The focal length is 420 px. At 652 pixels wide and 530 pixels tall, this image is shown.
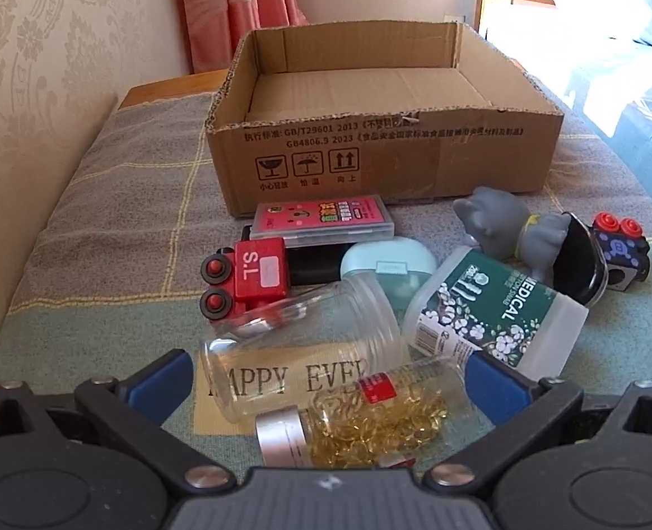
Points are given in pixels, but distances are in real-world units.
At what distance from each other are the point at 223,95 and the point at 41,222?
0.213m

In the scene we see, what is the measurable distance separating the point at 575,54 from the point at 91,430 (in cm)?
117.5

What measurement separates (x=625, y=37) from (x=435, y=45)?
1178 millimetres

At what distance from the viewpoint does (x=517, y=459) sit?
6.5cm

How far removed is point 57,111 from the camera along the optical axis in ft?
1.158

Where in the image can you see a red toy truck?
[251, 274]

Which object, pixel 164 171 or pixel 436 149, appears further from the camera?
pixel 164 171

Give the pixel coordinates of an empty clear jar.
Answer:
(301, 344)

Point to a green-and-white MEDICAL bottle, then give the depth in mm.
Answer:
(497, 316), 191 mm

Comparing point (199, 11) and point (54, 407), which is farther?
point (199, 11)

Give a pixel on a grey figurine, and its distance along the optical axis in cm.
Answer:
(508, 229), 23.8 cm

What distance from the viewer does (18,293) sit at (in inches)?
10.50

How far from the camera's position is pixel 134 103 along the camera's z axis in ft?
1.548

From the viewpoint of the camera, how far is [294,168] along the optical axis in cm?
27.7

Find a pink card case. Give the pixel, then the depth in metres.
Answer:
[324,218], 0.265 metres

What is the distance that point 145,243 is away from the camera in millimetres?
294

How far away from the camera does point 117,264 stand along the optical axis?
0.285 m

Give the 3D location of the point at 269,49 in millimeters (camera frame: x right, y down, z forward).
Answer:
(-65, -248, 432)

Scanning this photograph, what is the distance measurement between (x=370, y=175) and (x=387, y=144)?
0.027 meters

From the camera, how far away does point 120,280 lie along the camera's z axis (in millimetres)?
275

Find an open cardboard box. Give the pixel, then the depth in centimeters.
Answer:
(380, 148), 26.8 centimeters

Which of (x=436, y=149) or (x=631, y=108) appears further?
(x=631, y=108)

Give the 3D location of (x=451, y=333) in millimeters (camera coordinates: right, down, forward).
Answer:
(60, 33, 193)
